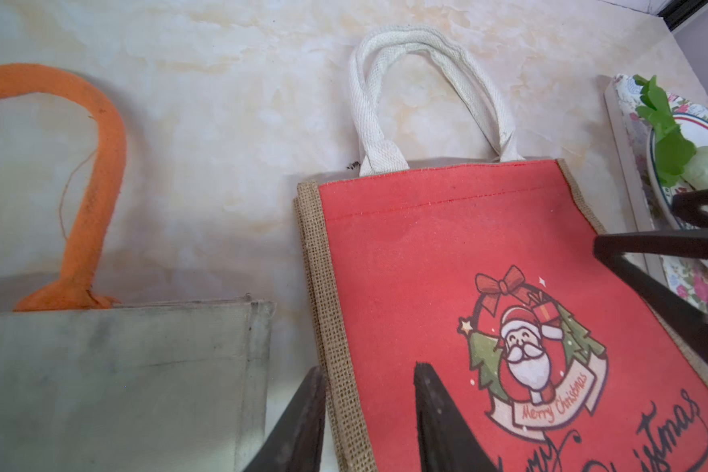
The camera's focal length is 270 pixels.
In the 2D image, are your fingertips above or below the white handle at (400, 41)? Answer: below
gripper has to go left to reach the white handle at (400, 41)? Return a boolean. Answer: false
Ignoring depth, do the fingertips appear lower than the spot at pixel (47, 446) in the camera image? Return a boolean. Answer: false
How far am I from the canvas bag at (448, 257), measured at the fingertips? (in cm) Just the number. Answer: 10.8
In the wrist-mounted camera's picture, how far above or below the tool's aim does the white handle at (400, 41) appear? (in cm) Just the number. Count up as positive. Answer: 12.3
